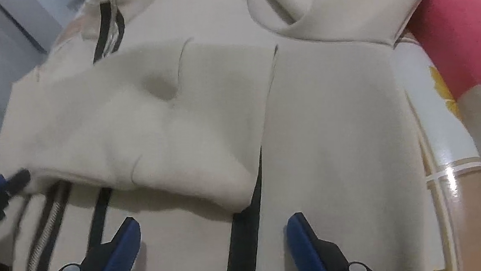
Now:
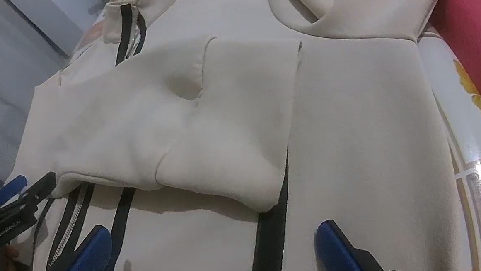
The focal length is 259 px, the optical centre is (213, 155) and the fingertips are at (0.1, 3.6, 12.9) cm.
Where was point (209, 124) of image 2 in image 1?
[185, 125]
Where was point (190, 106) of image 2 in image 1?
[167, 107]
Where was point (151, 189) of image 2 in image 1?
[128, 189]
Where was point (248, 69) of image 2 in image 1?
[223, 73]
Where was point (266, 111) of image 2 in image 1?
[240, 114]
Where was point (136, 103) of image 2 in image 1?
[113, 102]
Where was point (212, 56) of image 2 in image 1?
[189, 58]
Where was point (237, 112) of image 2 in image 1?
[212, 115]
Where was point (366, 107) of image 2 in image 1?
[338, 110]
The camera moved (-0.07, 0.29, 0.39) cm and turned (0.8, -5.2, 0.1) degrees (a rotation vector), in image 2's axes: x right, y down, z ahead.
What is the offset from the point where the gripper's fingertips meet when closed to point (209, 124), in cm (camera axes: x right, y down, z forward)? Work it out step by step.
Match in image 1: (185, 125)
Lens distortion: small
Without the rotation = (185, 125) rotated by (-0.8, 5.2, -0.1) degrees = (209, 129)
Disparity in y = 129 - 124 = 5 px, too small to triangulate
Depth by eye ~ 15.1 cm
Right of the camera = (x - centre x) * depth / focal length = (209 - 213) * 15.1 / 259 = -0.2 cm
Down from the camera = (y - centre y) * depth / focal length = (124 - 155) * 15.1 / 259 = -1.8 cm
Offset = (right, down, depth) - fingertips = (-0.2, -1.8, 15.1) - (0.1, 3.6, 12.9) = (-0.3, -5.4, 2.2) cm
If I closed now, would that point be between the fingertips? no
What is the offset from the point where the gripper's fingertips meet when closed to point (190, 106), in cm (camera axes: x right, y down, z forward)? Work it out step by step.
Match in image 1: (167, 107)
Lens distortion: small
Without the rotation = (167, 107) rotated by (-0.8, 5.2, -0.1) degrees = (191, 111)
Disparity in y = 111 - 106 = 5 px, too small to triangulate
Depth by eye ~ 17.5 cm
Right of the camera = (x - centre x) * depth / focal length = (190 - 213) * 17.5 / 259 = -1.6 cm
Down from the camera = (y - centre y) * depth / focal length = (106 - 155) * 17.5 / 259 = -3.3 cm
Offset = (right, down, depth) - fingertips = (-1.6, -3.3, 17.5) - (0.1, 3.6, 12.9) = (-1.7, -6.9, 4.6) cm
If I closed now, would that point be between the fingertips? no
